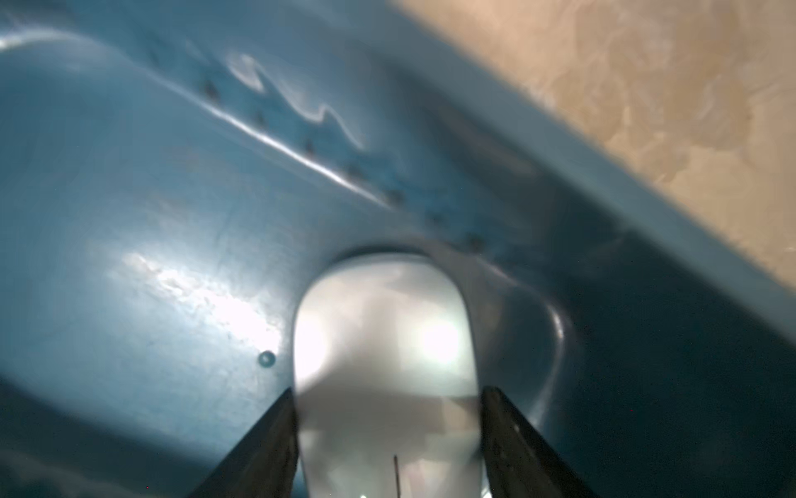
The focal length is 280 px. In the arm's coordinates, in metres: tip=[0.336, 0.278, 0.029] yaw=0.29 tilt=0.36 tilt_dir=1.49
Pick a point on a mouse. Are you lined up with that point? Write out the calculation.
Mouse: at (388, 340)
Spot straight below the gripper: (395, 406)
Gap right in the picture ≈ -0.004 m
Gap up in the picture ≈ 0.026 m
Picture right, in the arm's axes = (cos(yaw), sin(yaw)) = (cos(0.29), sin(0.29)) = (0.958, 0.286)
Picture up, in the arm's axes = (-sin(yaw), cos(yaw)) = (-0.286, 0.958)
Move = gap right × picture right + gap up × picture up = -0.004 × (0.958, 0.286) + 0.026 × (-0.286, 0.958) = (-0.011, 0.024) m
Target = tip + move = (0.336, 0.278) + (-0.011, 0.024) = (0.325, 0.302) m
Distance to move = √((-0.011)² + 0.024²) = 0.026 m
Lined up (within 0.02 m)? 0.026 ≥ 0.02, so no
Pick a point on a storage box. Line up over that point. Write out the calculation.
Storage box: at (129, 181)
Spot straight below the gripper: (395, 406)
Gap right in the picture ≈ -0.083 m
Gap up in the picture ≈ 0.070 m
Picture right, in the arm's axes = (cos(yaw), sin(yaw)) = (cos(0.29), sin(0.29)) = (0.958, 0.286)
Picture up, in the arm's axes = (-sin(yaw), cos(yaw)) = (-0.286, 0.958)
Move = gap right × picture right + gap up × picture up = -0.083 × (0.958, 0.286) + 0.070 × (-0.286, 0.958) = (-0.100, 0.043) m
Target = tip + move = (0.336, 0.278) + (-0.100, 0.043) = (0.236, 0.321) m
Distance to move = √((-0.100)² + 0.043²) = 0.109 m
Lined up already (within 0.02 m)? 0.109 ≥ 0.02, so no
